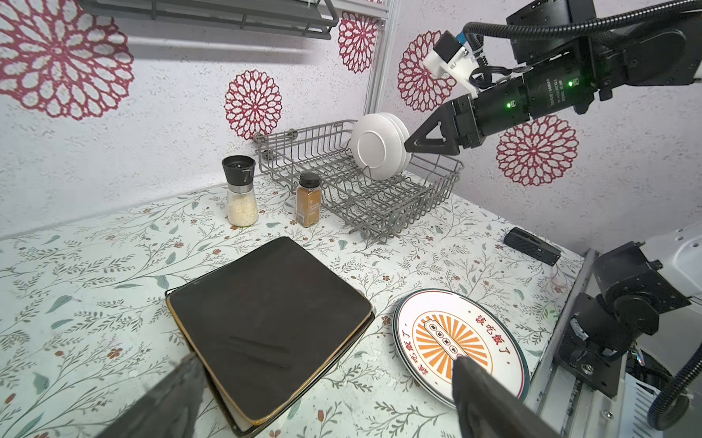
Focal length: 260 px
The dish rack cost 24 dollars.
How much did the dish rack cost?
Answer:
24 dollars
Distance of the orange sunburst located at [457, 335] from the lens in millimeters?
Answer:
410 millimetres.
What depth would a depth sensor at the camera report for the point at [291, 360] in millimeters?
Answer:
294 millimetres.
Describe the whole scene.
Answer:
A table with a leafy floral covering stands against a pale wall decorated with red flower-like patterns. On it are a wire rack with white dishes, two seasoning containers, a dark rectangular item and a round plate with an orange sunburst design. A robot arm with a black gripper extends in from the right, and part of another robotic device is visible at the right edge.
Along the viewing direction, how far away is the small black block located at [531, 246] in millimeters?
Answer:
625 millimetres.
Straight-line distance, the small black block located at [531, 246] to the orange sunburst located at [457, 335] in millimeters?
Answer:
344 millimetres.
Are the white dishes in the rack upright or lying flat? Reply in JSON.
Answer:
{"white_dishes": "upright"}
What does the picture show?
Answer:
A robot arm with a black gripper reaches over a floral-patterned tabletop holding a dish rack, two seasoning containers, a dark rectangular board or tray and a decorated plate.
